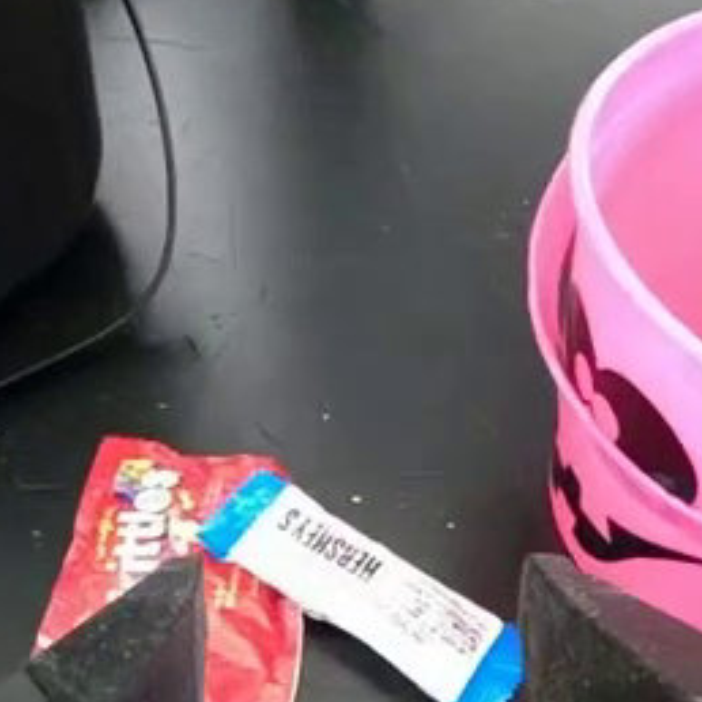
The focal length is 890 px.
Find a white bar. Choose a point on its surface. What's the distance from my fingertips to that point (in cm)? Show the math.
Where the fingertips would meet: pixel (374, 599), depth ≈ 10.9 cm
White bar: pixel (363, 605), depth ≈ 24.0 cm
Ahead = object depth - fingertip depth = 24.0 - 10.9 = 13.1 cm
Right of the fingertips ≈ 1.0 cm
Down from the fingertips ≈ 2.4 cm
Straight-line distance = √(ahead² + right² + down²) = √(13.1² + 1.0² + 2.4²) = 13.4 cm
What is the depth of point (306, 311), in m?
0.320
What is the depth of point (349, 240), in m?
0.341
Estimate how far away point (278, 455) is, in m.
0.285
